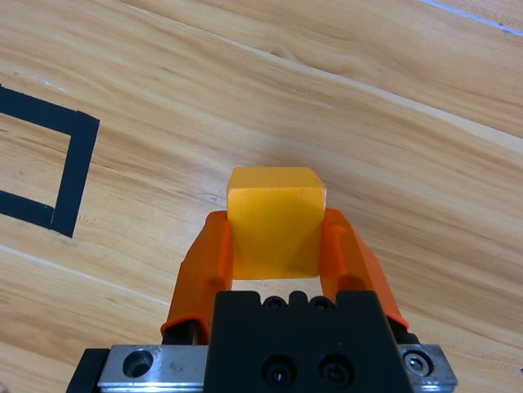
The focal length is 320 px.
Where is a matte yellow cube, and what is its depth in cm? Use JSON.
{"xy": [274, 204], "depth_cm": 13.3}
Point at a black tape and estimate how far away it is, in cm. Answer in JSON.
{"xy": [47, 115], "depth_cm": 25.2}
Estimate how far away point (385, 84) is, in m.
0.234
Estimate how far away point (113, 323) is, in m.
0.282
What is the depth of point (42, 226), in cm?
26.9
